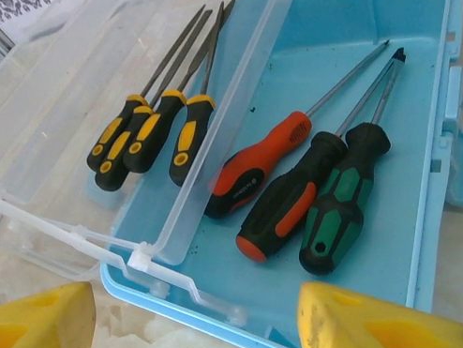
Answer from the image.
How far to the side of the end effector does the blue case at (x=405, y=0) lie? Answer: Right: 15.3 cm.
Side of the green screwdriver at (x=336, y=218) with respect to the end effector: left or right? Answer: Right.
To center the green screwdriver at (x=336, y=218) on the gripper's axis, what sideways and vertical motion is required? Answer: Right: 7.8 cm, down: 4.3 cm.
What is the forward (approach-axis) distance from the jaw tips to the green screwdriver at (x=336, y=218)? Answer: 9.9 cm.
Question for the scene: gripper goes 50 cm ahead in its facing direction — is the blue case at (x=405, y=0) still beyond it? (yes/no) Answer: No.
